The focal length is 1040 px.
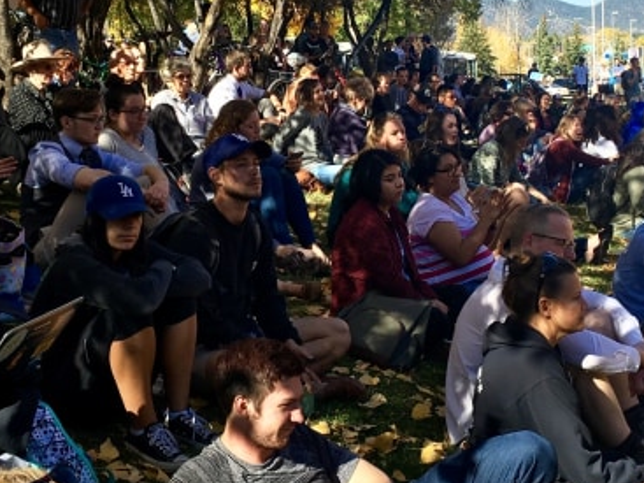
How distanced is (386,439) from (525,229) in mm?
1422

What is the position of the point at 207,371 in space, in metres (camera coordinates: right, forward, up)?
(-0.58, 5.38, -0.66)

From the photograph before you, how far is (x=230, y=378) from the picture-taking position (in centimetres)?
358

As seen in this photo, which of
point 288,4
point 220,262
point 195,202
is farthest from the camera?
point 288,4

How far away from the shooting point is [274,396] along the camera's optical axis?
350cm

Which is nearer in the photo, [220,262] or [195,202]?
[220,262]

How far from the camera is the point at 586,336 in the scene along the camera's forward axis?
15.4 ft

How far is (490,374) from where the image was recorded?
14.3ft

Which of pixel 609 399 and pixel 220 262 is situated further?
pixel 220 262

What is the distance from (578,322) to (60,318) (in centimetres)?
210

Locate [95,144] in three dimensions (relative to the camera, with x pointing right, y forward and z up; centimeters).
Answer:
(-141, 647, 60)

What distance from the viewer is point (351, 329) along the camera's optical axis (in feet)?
21.5

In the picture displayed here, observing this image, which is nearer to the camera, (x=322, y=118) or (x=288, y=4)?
(x=322, y=118)

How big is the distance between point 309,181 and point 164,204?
215 inches

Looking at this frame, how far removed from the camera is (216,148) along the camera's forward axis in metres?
5.80

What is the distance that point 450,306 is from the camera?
23.4 feet

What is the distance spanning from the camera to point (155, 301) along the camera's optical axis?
473cm

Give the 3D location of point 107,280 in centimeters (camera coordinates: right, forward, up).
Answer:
(-96, 470, -17)

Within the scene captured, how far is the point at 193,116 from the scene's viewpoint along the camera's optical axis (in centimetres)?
1053

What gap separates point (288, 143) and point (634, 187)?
147 inches

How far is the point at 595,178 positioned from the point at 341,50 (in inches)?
864

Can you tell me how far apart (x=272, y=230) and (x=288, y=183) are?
0.40 meters

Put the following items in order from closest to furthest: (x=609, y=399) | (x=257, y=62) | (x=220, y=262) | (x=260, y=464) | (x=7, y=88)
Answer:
(x=260, y=464)
(x=609, y=399)
(x=220, y=262)
(x=7, y=88)
(x=257, y=62)
